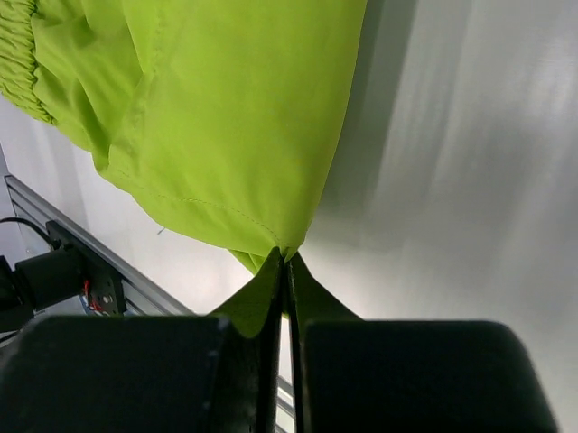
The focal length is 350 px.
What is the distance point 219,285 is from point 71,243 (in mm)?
281

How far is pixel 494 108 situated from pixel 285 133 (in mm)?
72

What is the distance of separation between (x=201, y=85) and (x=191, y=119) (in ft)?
0.06

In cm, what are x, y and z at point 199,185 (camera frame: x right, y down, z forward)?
(-4.6, -1.5, 17.6)

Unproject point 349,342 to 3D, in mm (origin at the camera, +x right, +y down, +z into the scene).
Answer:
(6, 12, 33)

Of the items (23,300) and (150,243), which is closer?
(150,243)

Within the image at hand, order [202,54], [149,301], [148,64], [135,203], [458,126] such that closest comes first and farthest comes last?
[458,126] < [202,54] < [148,64] < [135,203] < [149,301]

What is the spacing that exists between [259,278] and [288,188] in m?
0.04

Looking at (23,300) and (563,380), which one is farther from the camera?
(23,300)

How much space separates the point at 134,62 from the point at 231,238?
0.14m

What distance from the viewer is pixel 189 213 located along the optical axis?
7.35 inches

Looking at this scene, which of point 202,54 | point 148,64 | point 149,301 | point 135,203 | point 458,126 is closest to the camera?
point 458,126

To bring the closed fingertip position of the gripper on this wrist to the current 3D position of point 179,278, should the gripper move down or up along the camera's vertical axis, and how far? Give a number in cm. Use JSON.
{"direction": "down", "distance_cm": 3.4}

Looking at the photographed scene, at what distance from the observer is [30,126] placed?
0.45m

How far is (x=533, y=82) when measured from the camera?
106 mm

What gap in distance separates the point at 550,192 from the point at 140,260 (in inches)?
12.77

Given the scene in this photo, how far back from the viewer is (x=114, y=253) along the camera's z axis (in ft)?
1.25

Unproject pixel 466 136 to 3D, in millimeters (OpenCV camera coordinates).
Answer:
(61, -28, 122)

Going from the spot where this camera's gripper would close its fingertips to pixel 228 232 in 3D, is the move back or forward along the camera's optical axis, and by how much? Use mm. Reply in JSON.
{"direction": "forward", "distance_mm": 23}

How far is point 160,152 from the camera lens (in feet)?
0.61

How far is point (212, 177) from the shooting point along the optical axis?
0.17 meters

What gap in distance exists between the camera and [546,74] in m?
0.10

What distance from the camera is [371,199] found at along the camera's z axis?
0.15 meters

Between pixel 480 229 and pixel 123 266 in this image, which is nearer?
pixel 480 229

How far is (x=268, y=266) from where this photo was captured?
0.399 feet

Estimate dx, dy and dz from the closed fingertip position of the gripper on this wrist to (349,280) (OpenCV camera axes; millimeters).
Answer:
(32, 14, 27)

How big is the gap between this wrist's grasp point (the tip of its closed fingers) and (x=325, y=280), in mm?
46
